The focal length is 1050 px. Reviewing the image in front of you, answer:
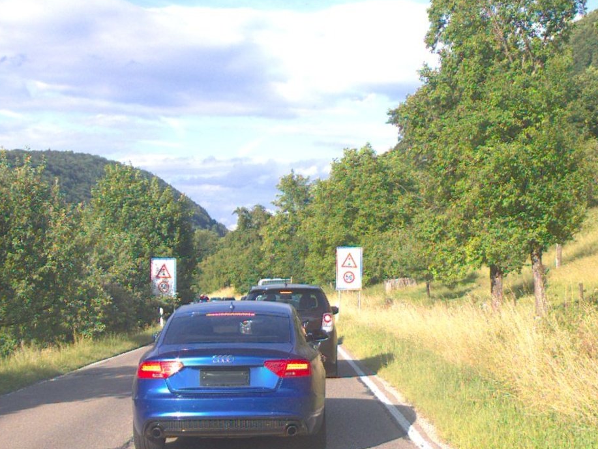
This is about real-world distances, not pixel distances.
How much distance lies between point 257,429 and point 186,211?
54.5 meters

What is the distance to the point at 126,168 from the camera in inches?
2447

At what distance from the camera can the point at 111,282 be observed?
156 ft

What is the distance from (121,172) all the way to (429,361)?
44.6m

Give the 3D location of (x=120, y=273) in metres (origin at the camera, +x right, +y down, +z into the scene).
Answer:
(-8.75, 2.28, 51.85)

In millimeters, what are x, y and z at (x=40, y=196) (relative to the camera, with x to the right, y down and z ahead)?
(-7420, -760, 30547)

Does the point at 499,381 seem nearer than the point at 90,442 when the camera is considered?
No

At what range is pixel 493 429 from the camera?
10.1 m

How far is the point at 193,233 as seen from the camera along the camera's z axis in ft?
205

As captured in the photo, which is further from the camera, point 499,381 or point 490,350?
point 490,350

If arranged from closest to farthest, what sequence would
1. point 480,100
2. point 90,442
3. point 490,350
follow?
1. point 90,442
2. point 490,350
3. point 480,100

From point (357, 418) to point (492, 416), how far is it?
81.9 inches

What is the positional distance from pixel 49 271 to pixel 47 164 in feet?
9.70

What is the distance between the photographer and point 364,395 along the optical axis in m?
15.1

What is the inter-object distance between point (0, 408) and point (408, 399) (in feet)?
18.7

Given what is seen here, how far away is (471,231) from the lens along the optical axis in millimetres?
30060

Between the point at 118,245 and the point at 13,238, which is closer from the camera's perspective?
the point at 13,238

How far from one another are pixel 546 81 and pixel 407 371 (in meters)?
9.41

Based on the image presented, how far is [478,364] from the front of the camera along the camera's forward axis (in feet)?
54.6

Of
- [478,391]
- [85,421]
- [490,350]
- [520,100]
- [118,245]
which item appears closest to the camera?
[85,421]

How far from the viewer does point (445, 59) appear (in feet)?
96.8

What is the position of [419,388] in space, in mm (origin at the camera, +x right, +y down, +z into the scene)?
(1759, 2274, 15187)

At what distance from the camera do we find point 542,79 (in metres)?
25.4
